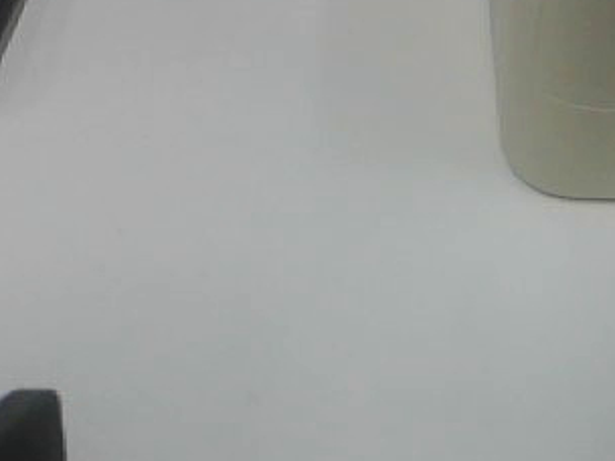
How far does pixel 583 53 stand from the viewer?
1.231 ft

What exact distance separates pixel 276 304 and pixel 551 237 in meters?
0.125

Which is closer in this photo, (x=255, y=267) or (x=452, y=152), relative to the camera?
(x=255, y=267)

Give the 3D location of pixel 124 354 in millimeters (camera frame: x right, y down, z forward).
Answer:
(-73, 50, 413)

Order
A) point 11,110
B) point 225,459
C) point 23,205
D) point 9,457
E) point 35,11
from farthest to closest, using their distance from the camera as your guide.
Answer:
point 35,11 → point 11,110 → point 23,205 → point 225,459 → point 9,457

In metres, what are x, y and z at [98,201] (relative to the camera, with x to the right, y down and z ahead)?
(-0.094, -0.013, 0.461)

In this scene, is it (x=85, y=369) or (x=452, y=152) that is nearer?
(x=85, y=369)

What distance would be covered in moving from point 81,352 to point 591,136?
22.6cm

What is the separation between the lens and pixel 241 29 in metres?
0.531

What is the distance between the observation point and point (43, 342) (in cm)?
41.7

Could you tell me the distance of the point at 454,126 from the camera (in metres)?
0.485

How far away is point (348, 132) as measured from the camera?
48.4 cm

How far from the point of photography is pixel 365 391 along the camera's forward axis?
40.0cm

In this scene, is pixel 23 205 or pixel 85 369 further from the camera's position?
pixel 23 205

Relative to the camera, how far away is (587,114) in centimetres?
40.2

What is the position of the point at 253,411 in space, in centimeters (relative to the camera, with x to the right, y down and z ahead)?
(-2.1, 7.0, 39.6)

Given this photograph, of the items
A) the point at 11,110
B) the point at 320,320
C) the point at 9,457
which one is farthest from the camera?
the point at 11,110

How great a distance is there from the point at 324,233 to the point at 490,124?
4.09 inches

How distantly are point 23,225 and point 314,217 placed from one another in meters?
0.129

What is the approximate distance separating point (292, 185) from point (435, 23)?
0.438ft

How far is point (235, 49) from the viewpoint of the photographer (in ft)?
1.710

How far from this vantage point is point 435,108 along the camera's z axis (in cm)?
49.3

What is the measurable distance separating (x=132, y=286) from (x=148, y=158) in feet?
0.236
